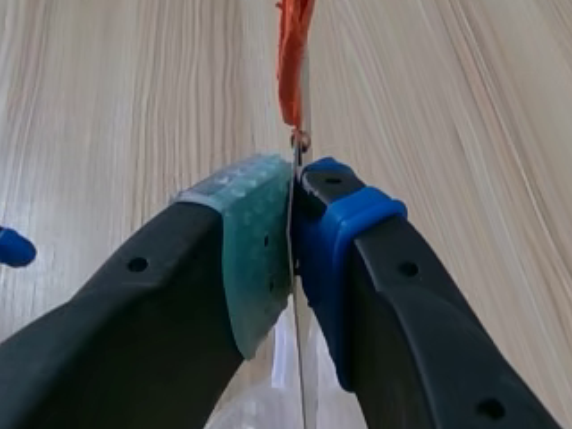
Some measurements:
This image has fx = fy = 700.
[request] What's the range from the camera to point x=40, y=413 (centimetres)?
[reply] 6.7 centimetres
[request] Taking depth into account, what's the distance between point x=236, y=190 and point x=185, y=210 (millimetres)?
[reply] 10 millimetres
